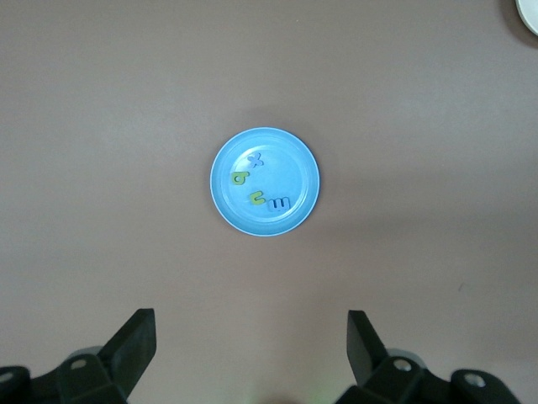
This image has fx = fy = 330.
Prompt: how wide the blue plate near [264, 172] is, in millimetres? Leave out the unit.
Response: 199

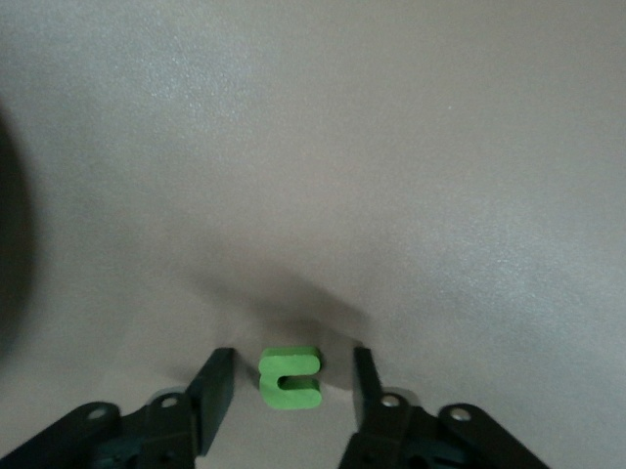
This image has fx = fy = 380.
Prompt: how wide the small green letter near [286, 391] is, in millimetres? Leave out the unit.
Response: 21

